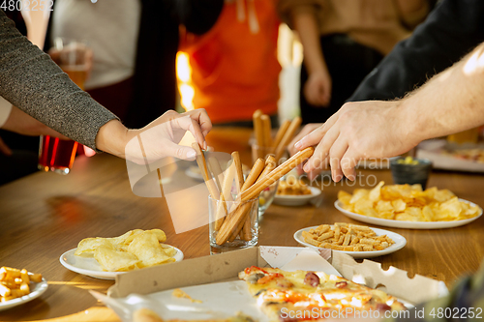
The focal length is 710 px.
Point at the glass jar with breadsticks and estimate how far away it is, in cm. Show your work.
Pixel: (240, 204)
Edge pixels: (210, 244), (309, 147)
Apparent size = sqrt((309 - 210)^2 + (244 - 147)^2) = 139 px
True size ≈ 18.8 cm
Distance = focal length * true size / apparent size = 710 * 18.8 / 139 = 96.0 cm
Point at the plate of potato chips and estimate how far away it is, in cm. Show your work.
Pixel: (120, 253)
Edge pixels: (60, 261), (179, 249)
Apparent size = sqrt((179 - 60)^2 + (261 - 249)^2) = 120 px
True size ≈ 15.5 cm
Distance = focal length * true size / apparent size = 710 * 15.5 / 120 = 91.7 cm
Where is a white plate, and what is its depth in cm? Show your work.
Pixel: (94, 265)
Edge pixels: (63, 265), (182, 258)
Apparent size = sqrt((182 - 63)^2 + (265 - 258)^2) = 119 px
True size ≈ 15.4 cm
Distance = focal length * true size / apparent size = 710 * 15.4 / 119 = 91.9 cm
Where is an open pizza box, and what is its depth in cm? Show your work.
Pixel: (236, 295)
Edge pixels: (91, 292), (442, 283)
Apparent size = sqrt((442 - 91)^2 + (292 - 283)^2) = 351 px
True size ≈ 41.3 cm
Distance = focal length * true size / apparent size = 710 * 41.3 / 351 = 83.5 cm
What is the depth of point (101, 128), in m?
1.118
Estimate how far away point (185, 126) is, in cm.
109.0
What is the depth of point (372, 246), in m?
0.994
